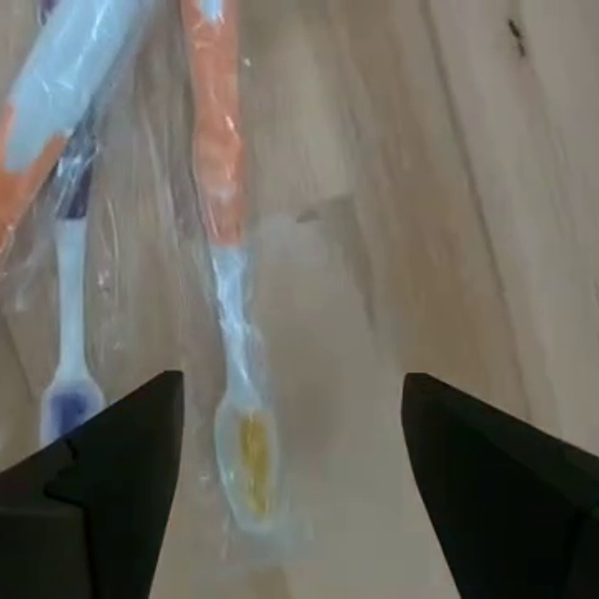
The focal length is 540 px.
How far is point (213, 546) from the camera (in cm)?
13.1
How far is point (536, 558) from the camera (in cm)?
6.5
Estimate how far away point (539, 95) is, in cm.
14.5
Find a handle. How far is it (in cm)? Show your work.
Location: (218, 142)
Opposite edges: (196, 123), (240, 121)
Size in the image = sqrt((240 - 196)**2 + (123 - 121)**2) = 44 px
Real size ~ 1.1 cm
Distance from the camera = focal length * real size / size in the image = 540 * 1.1 / 44 = 13.5 cm
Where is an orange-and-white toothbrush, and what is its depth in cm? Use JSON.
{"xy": [82, 40], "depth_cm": 10.6}
